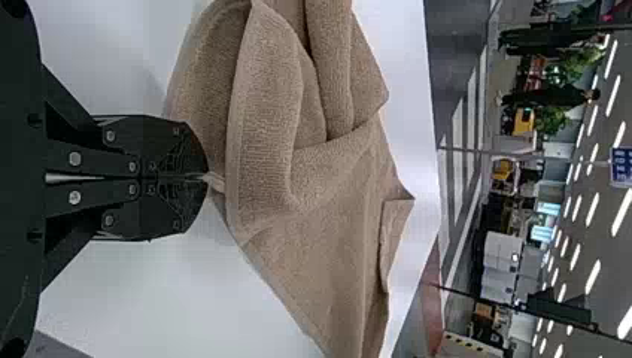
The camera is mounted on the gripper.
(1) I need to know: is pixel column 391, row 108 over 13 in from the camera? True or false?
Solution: True
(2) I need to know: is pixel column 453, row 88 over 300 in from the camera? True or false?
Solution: False
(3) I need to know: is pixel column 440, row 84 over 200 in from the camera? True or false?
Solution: False
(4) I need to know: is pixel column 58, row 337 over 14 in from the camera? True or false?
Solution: False
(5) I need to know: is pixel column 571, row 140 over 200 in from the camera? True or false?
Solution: True
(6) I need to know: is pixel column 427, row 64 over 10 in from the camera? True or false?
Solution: True
